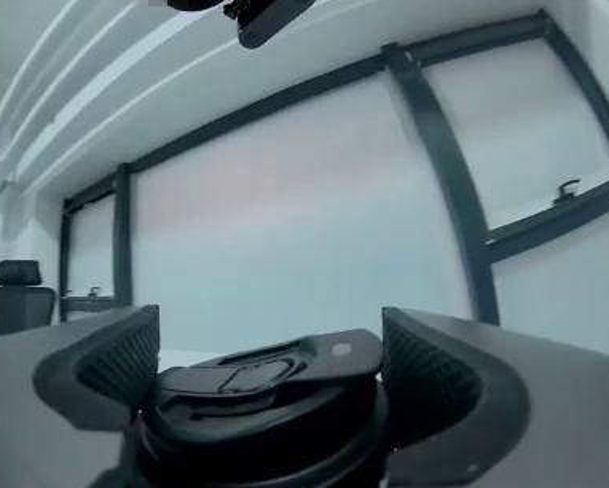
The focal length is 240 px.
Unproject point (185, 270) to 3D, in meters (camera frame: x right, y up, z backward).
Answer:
(-0.599, -0.152, -1.149)

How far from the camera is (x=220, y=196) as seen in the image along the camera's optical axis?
3.654ft

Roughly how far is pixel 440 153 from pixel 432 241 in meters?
0.326

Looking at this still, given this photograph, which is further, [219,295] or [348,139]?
[219,295]

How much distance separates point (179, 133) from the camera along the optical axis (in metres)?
1.145

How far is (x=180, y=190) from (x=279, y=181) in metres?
0.588

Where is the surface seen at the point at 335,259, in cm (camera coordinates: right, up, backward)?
(12.3, -6.1, -96.8)

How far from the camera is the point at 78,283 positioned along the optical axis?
4.580 feet

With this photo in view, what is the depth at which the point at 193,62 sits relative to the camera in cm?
82.8

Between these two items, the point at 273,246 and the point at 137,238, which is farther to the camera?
the point at 137,238

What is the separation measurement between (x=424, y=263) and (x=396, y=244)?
0.419ft

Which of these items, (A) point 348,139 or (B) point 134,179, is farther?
(B) point 134,179

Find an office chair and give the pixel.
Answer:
(15,297)

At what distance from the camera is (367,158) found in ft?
3.091

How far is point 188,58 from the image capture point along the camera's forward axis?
33.61 inches

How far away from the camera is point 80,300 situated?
4.397 ft

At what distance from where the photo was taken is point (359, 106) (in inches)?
37.43

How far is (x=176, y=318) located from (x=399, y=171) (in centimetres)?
126.6
